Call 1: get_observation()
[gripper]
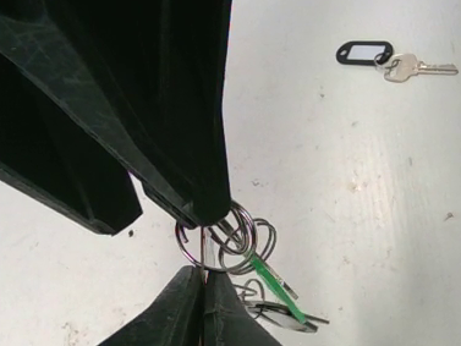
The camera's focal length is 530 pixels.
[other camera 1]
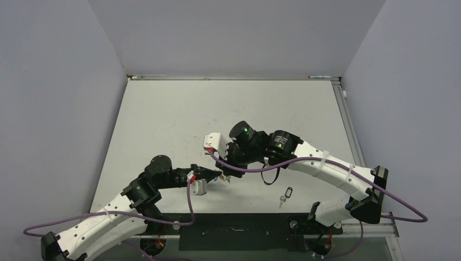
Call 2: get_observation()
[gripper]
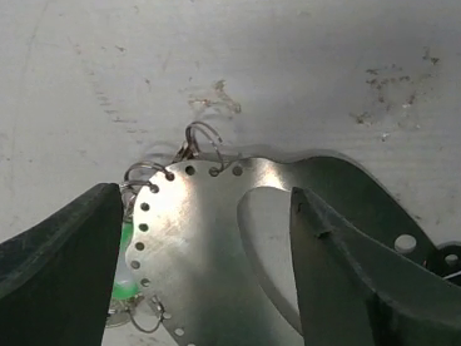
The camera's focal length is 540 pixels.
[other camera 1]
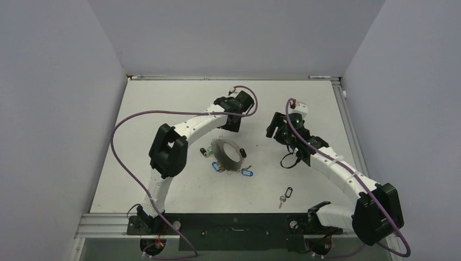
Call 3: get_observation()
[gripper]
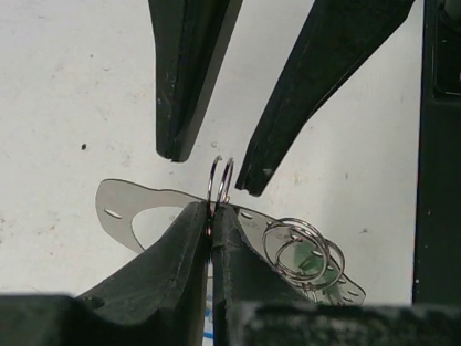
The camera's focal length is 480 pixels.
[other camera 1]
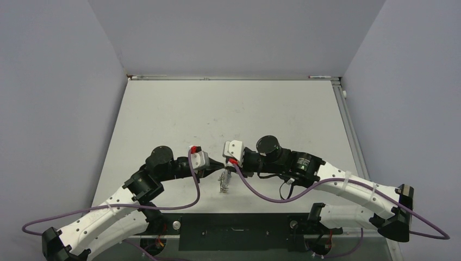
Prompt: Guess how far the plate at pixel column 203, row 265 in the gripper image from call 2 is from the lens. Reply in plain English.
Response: Somewhere near 25.1 centimeters.

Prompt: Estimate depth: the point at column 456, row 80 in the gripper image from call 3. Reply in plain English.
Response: About 43.1 centimeters from the camera.

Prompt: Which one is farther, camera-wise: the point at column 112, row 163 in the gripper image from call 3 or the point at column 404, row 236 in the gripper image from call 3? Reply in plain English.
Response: My answer is the point at column 112, row 163 in the gripper image from call 3.

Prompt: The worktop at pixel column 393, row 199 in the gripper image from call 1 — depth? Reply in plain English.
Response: The camera is 36.0 centimeters from the worktop at pixel column 393, row 199 in the gripper image from call 1.

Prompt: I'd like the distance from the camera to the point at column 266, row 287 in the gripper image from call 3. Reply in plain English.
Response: 8.4 centimeters from the camera.

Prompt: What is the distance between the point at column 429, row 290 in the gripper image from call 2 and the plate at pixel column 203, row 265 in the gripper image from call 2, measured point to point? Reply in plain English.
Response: My estimate is 17.8 centimeters.

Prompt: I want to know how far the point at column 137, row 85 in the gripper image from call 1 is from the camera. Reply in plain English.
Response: Close to 10.6 centimeters.

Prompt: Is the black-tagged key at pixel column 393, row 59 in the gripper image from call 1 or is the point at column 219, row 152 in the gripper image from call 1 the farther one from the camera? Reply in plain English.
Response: The black-tagged key at pixel column 393, row 59 in the gripper image from call 1 lies farther out.

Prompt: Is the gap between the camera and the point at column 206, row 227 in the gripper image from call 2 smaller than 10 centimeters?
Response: No

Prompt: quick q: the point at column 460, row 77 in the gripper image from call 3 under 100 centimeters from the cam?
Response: Yes

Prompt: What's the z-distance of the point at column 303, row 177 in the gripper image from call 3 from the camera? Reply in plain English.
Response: 40.8 centimeters, roughly.

